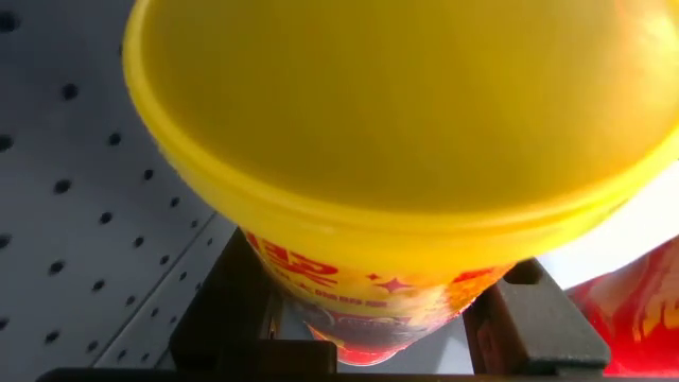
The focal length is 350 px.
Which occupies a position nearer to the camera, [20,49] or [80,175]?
[20,49]

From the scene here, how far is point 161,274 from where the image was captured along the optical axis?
18.5 centimetres

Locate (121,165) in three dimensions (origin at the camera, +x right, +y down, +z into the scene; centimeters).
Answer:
(-8.7, -1.2, 13.8)

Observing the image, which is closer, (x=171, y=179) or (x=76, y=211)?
(x=76, y=211)

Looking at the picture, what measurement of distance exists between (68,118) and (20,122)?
1.3 centimetres

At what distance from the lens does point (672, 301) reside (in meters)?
0.233

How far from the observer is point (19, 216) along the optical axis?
0.113 metres

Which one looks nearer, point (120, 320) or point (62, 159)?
point (62, 159)

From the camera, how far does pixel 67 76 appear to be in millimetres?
108

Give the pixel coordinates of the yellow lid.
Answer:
(402,159)

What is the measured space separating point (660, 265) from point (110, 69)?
0.355m

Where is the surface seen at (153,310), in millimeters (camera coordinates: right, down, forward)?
(-103, 64, 191)

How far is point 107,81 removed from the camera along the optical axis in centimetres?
12.0

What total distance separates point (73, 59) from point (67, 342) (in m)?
0.119

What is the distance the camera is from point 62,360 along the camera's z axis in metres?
0.151

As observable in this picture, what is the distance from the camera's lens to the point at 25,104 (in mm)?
102

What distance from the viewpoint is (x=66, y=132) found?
0.115m

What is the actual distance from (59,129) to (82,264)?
5.8 centimetres
